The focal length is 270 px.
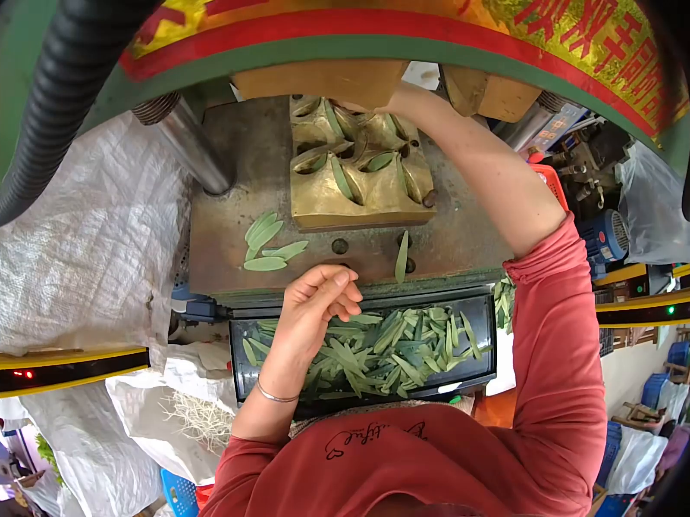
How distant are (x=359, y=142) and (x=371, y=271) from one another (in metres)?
0.158

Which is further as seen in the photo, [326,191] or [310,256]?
[310,256]

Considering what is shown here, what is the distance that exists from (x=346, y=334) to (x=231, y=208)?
275mm

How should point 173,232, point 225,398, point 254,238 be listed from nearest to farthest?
point 254,238 < point 173,232 < point 225,398

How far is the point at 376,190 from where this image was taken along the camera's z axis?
0.285 metres

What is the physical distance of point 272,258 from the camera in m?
0.323

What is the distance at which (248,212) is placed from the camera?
13.46 inches

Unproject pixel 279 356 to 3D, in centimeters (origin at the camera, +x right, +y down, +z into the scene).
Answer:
(-7.1, 10.9, 27.2)

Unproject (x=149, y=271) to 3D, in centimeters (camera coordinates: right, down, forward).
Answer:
(-28.2, 1.9, 30.9)

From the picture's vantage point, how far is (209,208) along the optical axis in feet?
1.121

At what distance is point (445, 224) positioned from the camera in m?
0.349

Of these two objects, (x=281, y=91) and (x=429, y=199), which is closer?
(x=281, y=91)

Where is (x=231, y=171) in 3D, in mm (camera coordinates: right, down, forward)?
(-165, -130, 353)

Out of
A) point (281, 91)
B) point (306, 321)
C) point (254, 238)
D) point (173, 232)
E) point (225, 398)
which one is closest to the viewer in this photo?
point (281, 91)

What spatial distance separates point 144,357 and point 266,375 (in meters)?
0.179

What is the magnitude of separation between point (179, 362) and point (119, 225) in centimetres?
29.3

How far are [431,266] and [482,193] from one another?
0.467ft

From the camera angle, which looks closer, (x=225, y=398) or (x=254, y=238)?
(x=254, y=238)

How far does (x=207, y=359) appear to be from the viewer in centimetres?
55.1

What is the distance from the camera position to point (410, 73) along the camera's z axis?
0.624ft

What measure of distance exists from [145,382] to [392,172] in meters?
0.562

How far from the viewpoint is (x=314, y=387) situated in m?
0.412

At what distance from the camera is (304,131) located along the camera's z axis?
30.1 centimetres
